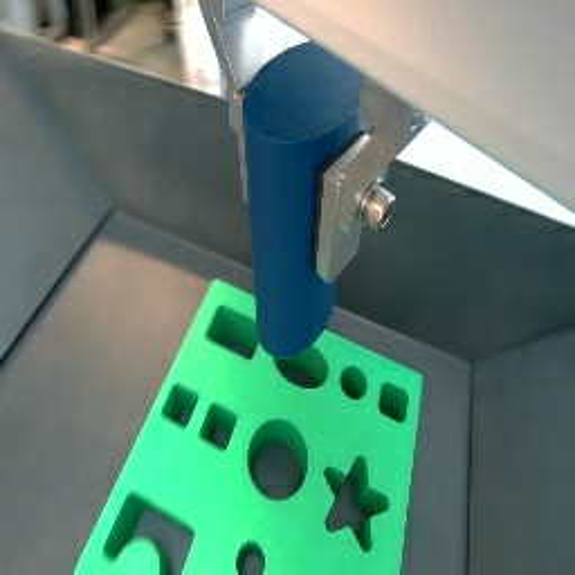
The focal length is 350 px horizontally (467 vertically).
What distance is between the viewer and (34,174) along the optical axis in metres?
0.426

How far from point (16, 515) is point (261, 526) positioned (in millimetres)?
228

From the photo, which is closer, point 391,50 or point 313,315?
point 391,50

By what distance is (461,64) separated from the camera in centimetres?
6.3

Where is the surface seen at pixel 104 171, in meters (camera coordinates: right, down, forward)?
(-0.235, -0.115, 0.463)

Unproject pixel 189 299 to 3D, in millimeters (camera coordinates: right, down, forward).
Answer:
(-112, 11, 430)

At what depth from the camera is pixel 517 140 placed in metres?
0.061

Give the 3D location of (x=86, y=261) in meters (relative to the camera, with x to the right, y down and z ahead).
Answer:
(-0.250, -0.025, 0.448)

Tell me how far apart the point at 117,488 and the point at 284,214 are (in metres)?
0.250

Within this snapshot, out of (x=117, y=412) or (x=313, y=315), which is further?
(x=117, y=412)

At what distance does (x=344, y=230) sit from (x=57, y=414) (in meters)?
0.362

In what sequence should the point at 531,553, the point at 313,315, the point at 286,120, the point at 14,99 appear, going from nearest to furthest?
the point at 286,120, the point at 313,315, the point at 531,553, the point at 14,99

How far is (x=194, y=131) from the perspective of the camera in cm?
38.2

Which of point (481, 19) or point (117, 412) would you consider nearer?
point (481, 19)

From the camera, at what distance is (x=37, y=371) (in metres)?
0.378

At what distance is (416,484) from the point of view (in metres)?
0.347

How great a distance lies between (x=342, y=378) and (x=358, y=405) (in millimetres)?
32

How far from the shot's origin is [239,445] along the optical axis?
12.04 inches

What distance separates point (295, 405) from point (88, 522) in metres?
0.205

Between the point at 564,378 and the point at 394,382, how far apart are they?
0.520 feet

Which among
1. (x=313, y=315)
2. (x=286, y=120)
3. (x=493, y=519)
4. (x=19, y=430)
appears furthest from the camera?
(x=19, y=430)

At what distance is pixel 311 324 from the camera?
17.4 cm

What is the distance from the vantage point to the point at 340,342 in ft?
1.174
